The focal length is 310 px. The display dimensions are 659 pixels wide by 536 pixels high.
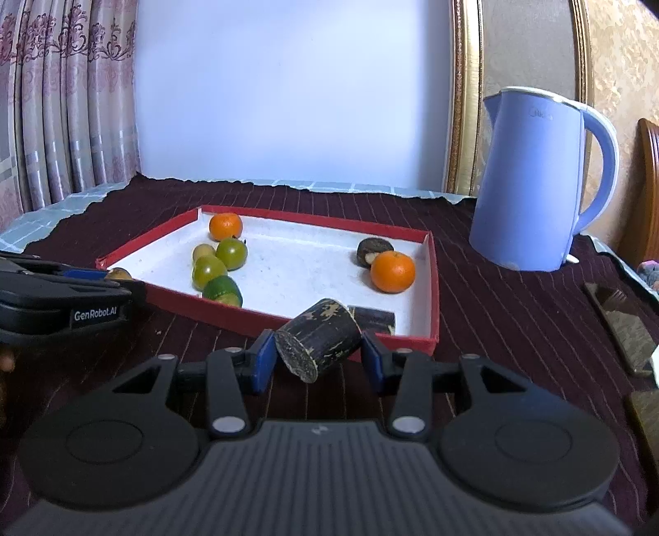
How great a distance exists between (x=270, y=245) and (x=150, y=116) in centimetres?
108.0

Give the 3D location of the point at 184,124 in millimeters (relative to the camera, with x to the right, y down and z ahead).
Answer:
(-513, -523, 999)

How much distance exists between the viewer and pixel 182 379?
0.080 meters

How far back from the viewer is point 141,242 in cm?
32.1

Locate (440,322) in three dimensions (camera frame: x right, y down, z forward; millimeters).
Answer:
(104, 51, 246)

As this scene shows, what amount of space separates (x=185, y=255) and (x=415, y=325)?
0.273 metres

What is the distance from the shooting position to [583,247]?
383mm

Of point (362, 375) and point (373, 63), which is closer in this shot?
point (362, 375)

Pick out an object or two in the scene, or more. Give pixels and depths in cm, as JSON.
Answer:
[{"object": "red-rimmed tray", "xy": [433, 289], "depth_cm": 24.5}, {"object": "desk", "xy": [494, 313], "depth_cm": 25.3}, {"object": "blue kettle", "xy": [531, 186], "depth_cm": 29.4}]

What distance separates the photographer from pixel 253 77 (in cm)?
85.4

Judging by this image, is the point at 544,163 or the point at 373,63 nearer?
the point at 544,163

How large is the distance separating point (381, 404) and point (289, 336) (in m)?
0.089

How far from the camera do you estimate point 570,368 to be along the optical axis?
7.05 inches

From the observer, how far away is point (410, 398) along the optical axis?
2.62 inches

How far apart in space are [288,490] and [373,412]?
0.144 metres

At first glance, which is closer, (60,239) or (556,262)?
(556,262)

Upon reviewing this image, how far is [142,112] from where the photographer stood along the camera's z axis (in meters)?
1.026

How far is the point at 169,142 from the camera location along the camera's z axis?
3.442 ft
